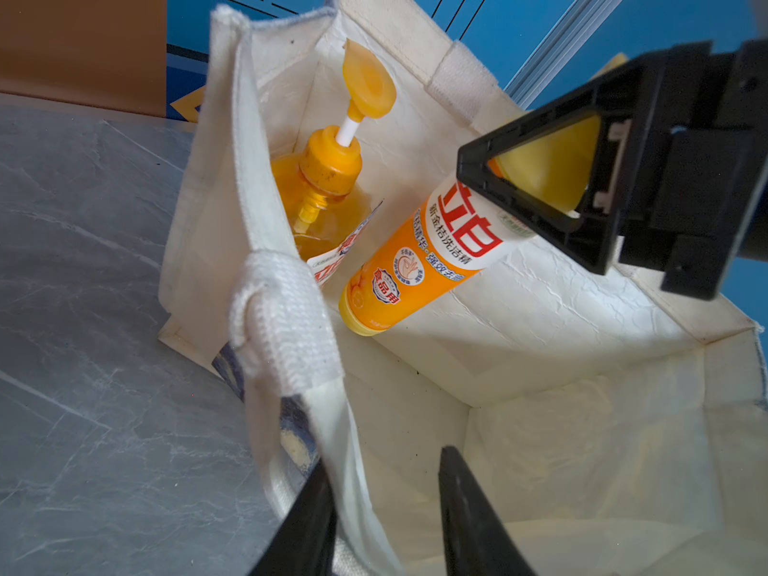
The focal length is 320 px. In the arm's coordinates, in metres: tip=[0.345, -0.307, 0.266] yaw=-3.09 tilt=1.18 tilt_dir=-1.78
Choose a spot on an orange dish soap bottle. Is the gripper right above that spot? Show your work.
Orange dish soap bottle: at (327, 205)
Spot straight below the gripper: (235, 510)
Offset right in the picture ~ -0.017 m (measured parallel to the ground, though from here the point appears right of the landing spot)
Offset up in the picture ~ 0.146 m
Picture right, in the arm's axes = (cos(yaw), sin(yaw)) = (cos(-3.09), sin(-3.09)) = (-0.999, -0.052)
Picture up, in the arm's axes = (-sin(yaw), cos(yaw)) = (0.052, -0.999)
Move = offset right * picture right + offset up * picture up = -0.017 * (-0.999, -0.052) + 0.146 * (0.052, -0.999) = (0.025, -0.145) m
New position = tip + move = (0.345, -0.307) + (0.025, -0.145) = (0.370, -0.452) m
Length of the move = sqrt(0.025**2 + (-0.145)**2) = 0.147 m
Lined up (within 0.02 m)? 0.147 >= 0.02, so no
